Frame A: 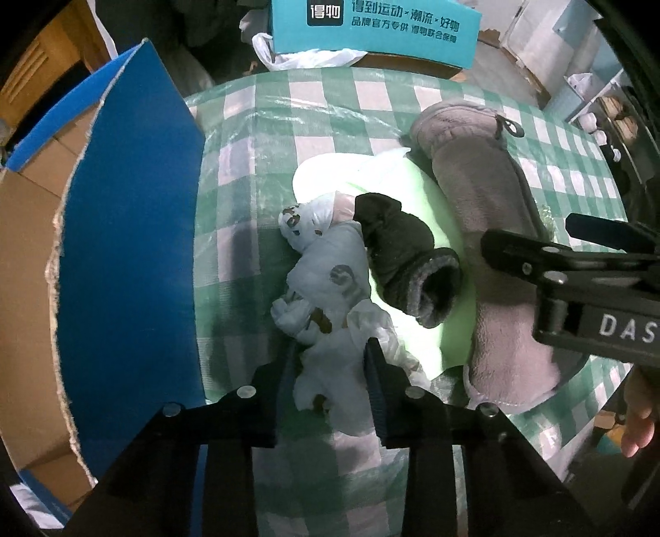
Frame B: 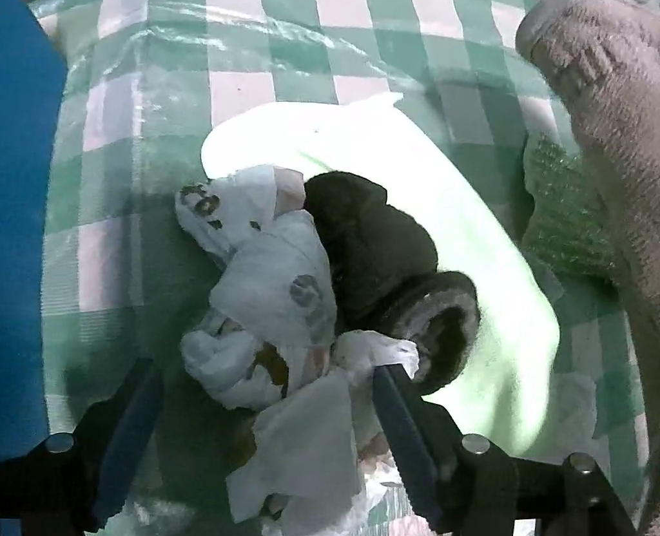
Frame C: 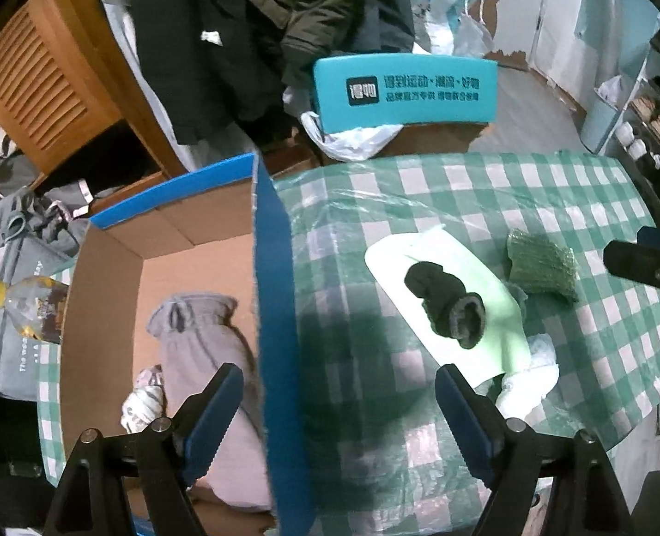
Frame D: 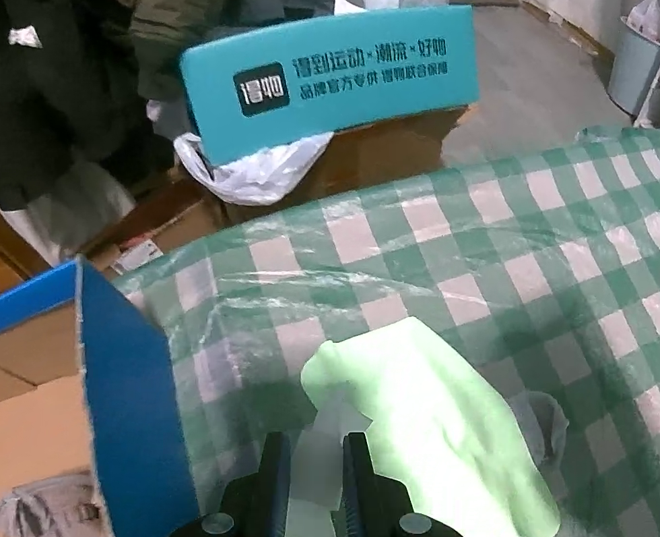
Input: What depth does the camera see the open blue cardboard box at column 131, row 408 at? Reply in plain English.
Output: Estimated at 177 millimeters.
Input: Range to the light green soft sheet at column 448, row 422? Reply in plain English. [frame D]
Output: Roughly 233 millimeters from the viewpoint.
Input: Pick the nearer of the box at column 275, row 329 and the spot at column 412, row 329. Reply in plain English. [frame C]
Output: The box at column 275, row 329 is nearer.
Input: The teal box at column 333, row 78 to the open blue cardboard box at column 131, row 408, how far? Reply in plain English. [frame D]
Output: Straight line: 379 millimeters.
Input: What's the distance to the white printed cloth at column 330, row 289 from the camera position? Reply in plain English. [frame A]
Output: About 121 millimeters from the camera.
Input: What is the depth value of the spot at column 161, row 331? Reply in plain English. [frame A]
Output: Estimated at 104 millimeters.
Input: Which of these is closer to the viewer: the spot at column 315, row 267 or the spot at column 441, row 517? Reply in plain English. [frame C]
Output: The spot at column 441, row 517 sits closer.
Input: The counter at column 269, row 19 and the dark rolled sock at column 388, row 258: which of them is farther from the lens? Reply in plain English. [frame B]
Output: The counter.
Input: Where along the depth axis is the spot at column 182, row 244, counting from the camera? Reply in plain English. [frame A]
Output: Depth: 137 millimeters.
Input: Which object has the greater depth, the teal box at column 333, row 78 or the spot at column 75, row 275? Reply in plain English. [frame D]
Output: The teal box at column 333, row 78 is farther.
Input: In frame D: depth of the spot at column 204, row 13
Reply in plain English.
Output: Around 340 millimeters.
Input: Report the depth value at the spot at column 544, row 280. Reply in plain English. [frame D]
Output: The camera is 294 millimeters from the spot at column 544, row 280.
